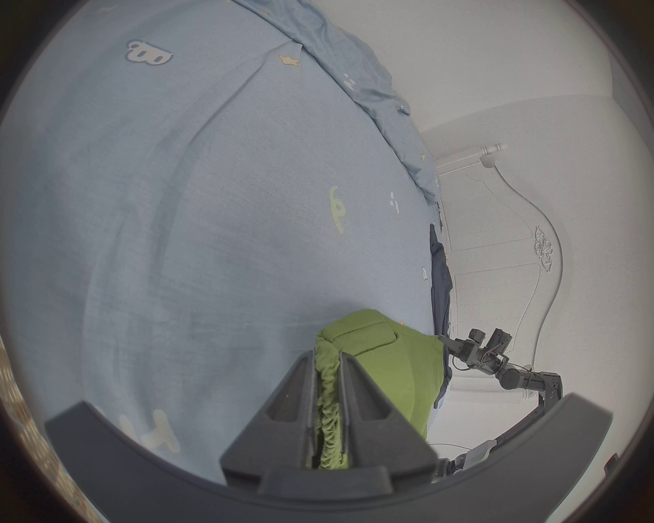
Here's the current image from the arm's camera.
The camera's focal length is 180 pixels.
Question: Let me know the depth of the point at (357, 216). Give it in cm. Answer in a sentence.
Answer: The z-distance from the camera to the point at (357, 216) is 20.9 centimeters.

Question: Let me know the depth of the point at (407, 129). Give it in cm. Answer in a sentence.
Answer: The z-distance from the camera to the point at (407, 129) is 43.0 centimeters.

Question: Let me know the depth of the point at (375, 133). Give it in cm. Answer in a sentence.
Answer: The z-distance from the camera to the point at (375, 133) is 34.6 centimeters.

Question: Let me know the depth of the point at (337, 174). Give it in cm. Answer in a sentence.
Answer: The z-distance from the camera to the point at (337, 174) is 19.2 centimeters.

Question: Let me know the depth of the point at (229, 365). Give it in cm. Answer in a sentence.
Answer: The z-distance from the camera to the point at (229, 365) is 8.3 centimeters.

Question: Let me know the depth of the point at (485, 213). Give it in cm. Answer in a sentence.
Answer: The z-distance from the camera to the point at (485, 213) is 74.9 centimeters.

